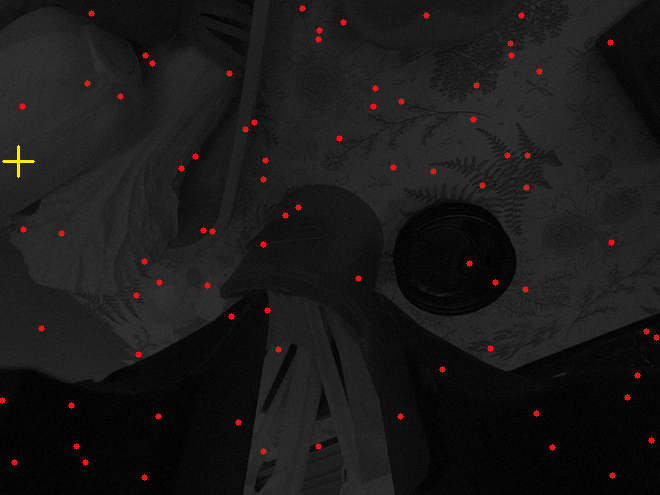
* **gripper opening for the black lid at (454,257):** 9 cm.
